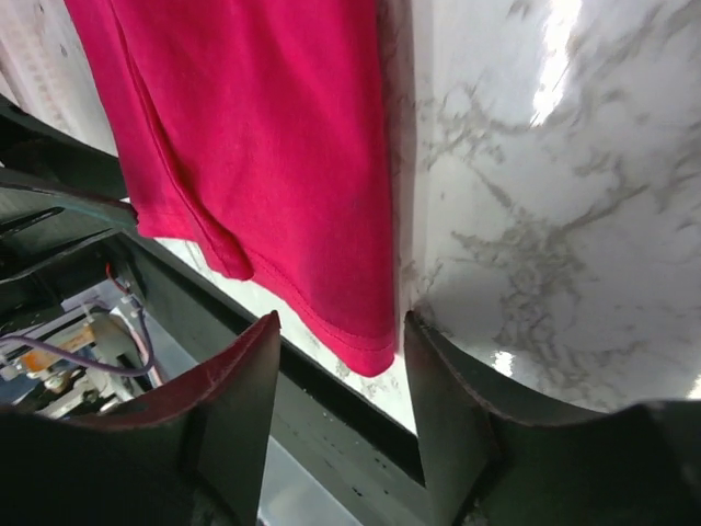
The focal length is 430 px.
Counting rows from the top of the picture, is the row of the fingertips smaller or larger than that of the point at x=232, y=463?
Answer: Smaller
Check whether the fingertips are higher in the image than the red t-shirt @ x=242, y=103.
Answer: No
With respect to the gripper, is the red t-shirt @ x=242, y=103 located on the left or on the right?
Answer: Left
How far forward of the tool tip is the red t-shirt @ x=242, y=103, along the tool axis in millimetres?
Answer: 43 mm
